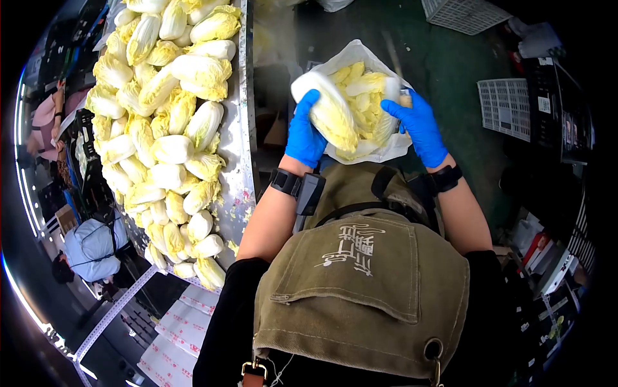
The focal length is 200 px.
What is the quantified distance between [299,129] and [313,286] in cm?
23.5

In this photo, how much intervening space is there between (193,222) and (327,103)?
1.861ft

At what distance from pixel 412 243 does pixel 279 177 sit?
0.226 m

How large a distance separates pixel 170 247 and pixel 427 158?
0.756 metres

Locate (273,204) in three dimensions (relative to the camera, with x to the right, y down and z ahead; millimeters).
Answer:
(-45, 18, 344)

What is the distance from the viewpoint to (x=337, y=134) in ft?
1.003

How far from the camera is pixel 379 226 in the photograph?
22.8 centimetres

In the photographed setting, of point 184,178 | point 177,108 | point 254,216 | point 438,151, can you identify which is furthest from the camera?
point 184,178

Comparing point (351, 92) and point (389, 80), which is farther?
point (351, 92)

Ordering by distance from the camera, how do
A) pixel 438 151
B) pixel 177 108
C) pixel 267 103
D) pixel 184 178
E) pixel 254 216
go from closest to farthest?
pixel 438 151, pixel 254 216, pixel 177 108, pixel 184 178, pixel 267 103

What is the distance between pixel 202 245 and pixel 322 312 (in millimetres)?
612

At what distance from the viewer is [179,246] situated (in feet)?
1.894

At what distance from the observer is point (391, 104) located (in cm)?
27.5

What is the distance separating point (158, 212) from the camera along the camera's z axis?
0.574m

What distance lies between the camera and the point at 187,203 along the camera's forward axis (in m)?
0.546

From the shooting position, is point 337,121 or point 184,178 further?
point 184,178

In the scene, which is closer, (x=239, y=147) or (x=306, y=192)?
(x=306, y=192)

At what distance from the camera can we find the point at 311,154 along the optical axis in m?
0.329

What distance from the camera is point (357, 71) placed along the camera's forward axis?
1.605 feet

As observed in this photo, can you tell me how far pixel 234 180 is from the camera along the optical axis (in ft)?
1.793

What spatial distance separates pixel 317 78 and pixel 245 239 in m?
0.301

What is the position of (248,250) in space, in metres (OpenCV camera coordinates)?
(-0.092, 0.099, 0.336)

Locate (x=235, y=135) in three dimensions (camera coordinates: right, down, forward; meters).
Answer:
(-0.169, -0.156, 0.494)
